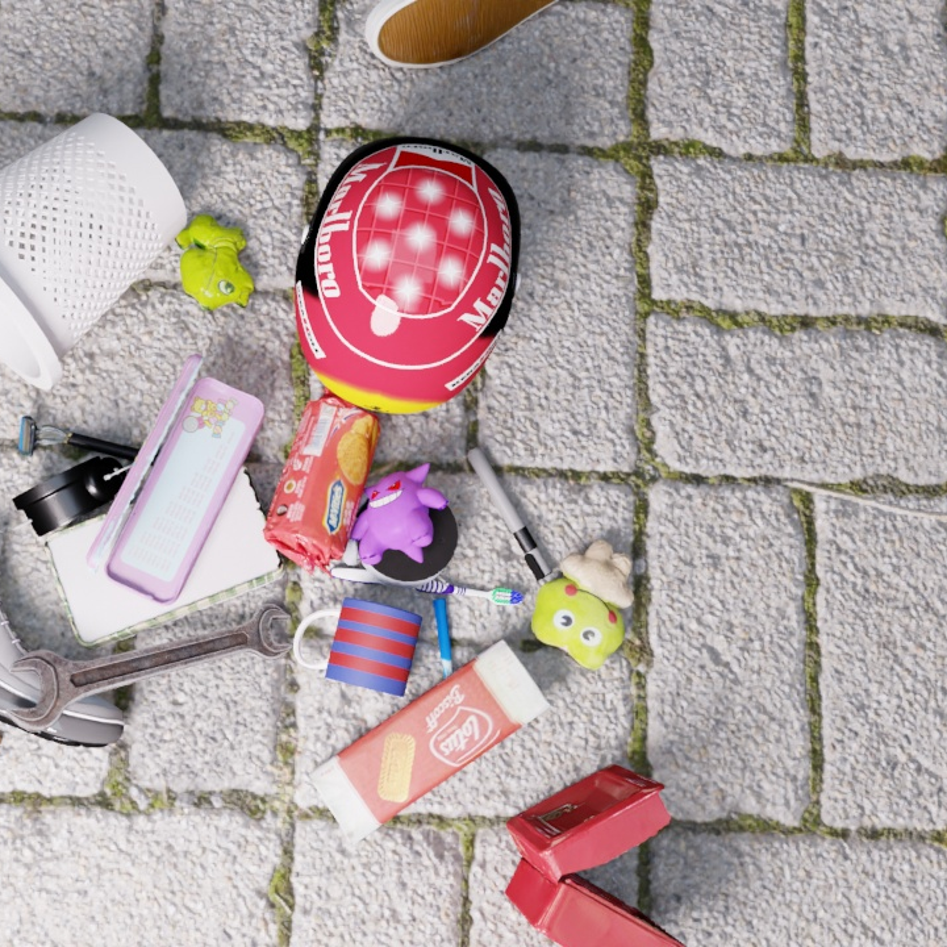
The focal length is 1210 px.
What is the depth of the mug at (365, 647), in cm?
111.4
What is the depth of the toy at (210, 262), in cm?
117.7
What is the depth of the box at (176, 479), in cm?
107.0
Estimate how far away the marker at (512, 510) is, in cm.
116.3
